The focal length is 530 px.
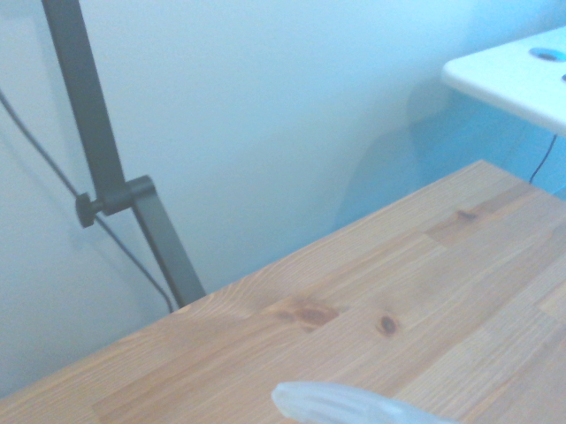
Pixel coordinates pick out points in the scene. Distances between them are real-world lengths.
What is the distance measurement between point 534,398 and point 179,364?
0.899ft

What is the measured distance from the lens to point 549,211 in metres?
0.63

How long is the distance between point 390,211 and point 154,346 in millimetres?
307

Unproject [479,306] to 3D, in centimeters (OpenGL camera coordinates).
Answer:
(18.2, -8.1, -49.2)

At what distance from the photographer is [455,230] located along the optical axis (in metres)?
0.58

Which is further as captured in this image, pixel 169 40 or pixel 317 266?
pixel 169 40

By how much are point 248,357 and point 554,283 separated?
0.31m

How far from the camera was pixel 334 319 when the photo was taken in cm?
46.6

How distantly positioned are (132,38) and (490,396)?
57.6 centimetres

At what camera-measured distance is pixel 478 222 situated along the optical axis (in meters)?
0.60

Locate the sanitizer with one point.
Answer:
(354,404)

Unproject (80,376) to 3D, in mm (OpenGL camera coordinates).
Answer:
(-152, -120, -409)

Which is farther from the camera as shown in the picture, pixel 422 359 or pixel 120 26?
pixel 120 26

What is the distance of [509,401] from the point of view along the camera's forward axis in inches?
16.11

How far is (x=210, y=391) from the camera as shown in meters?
0.40

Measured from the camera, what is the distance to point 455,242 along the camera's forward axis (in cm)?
56.9

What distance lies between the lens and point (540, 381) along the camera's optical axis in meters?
0.43
